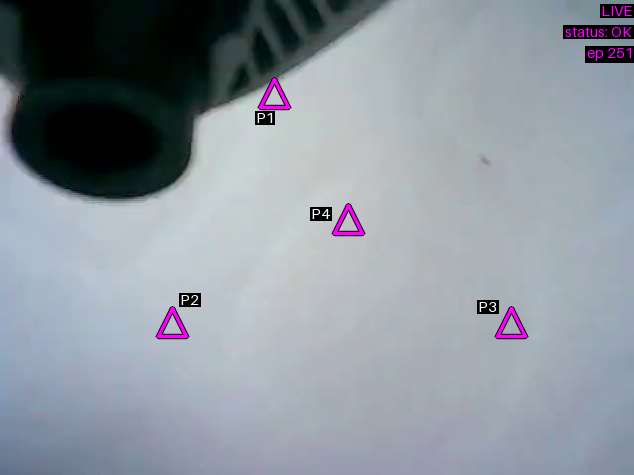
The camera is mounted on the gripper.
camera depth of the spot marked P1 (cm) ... 19.1
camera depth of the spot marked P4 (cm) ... 21.0
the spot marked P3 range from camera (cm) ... 22.8
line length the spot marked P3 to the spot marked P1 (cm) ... 16.1
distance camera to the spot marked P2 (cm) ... 22.8
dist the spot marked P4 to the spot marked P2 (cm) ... 10.3
